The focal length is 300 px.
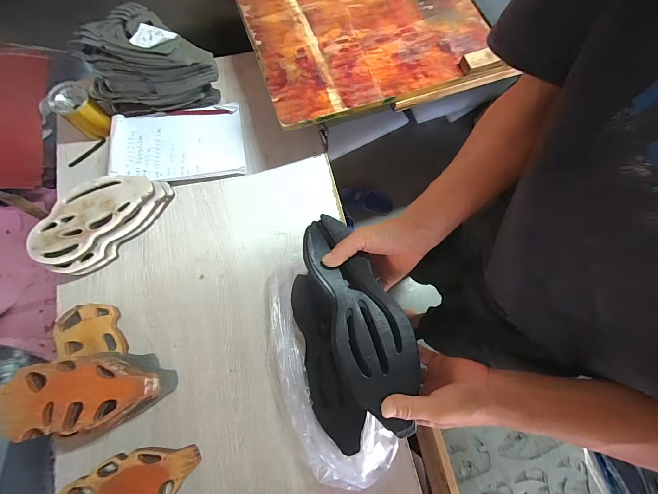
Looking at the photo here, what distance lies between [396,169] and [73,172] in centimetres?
130.4

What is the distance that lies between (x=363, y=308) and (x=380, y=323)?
3.0 centimetres

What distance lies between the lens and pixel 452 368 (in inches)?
15.40

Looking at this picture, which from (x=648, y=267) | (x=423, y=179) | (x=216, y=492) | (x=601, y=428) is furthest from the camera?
(x=423, y=179)

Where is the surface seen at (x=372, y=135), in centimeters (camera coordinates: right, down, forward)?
(22.2, -56.5, 154.5)

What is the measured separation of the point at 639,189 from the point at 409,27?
0.578 metres

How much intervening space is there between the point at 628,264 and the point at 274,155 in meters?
0.605

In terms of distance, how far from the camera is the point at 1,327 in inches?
40.38

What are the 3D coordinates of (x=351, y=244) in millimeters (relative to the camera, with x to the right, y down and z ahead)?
(31, -3, 414)

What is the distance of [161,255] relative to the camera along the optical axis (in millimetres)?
616

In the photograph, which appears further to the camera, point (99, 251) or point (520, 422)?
point (99, 251)

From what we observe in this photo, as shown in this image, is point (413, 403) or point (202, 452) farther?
point (202, 452)

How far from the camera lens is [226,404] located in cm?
54.2

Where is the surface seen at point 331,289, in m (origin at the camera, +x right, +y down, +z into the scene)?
(0.004, 0.058, 0.419)

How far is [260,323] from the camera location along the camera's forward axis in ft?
1.914

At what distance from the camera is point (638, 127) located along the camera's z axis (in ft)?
0.642

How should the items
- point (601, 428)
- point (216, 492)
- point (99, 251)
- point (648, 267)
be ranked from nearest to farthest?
point (648, 267) < point (601, 428) < point (216, 492) < point (99, 251)

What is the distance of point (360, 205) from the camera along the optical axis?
141.4 centimetres

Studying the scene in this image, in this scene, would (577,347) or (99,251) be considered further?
(99,251)

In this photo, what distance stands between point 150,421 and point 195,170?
48.1 cm

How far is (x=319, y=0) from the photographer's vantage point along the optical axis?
24.74 inches

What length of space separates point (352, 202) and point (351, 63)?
33.17 inches

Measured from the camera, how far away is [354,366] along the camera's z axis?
38.8 cm
